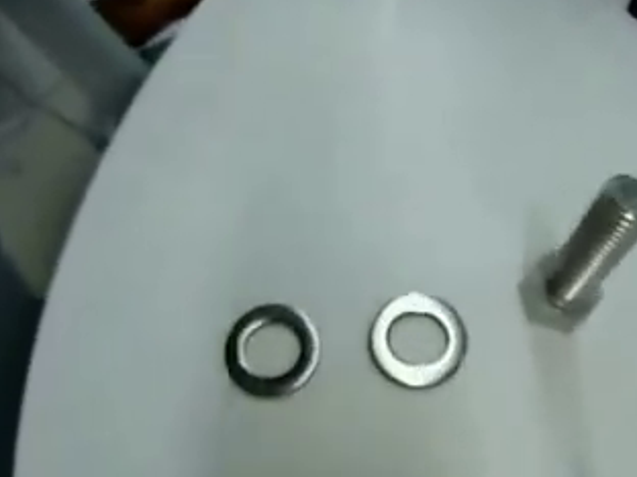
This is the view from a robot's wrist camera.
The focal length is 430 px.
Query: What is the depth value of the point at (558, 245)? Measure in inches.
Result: ~6.6 in
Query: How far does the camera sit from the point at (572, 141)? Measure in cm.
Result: ~20.4 cm
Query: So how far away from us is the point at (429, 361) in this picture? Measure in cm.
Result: ~14.4 cm
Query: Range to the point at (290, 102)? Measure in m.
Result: ~0.238 m
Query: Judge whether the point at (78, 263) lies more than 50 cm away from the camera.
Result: No
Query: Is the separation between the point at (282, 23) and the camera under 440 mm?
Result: Yes
